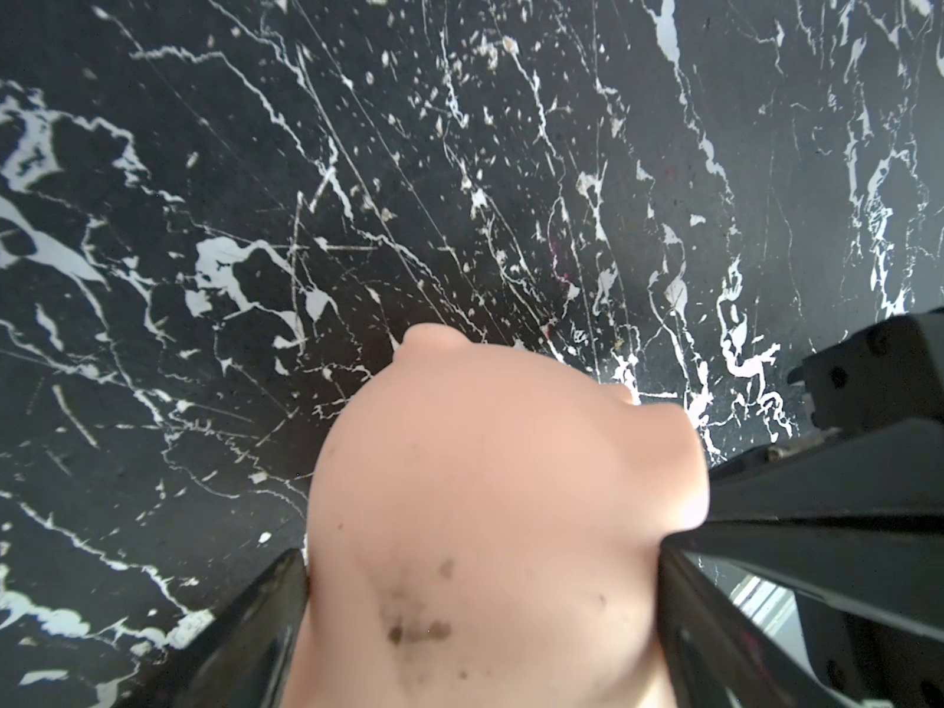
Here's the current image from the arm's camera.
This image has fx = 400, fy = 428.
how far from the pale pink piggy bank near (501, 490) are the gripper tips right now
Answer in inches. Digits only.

1.0

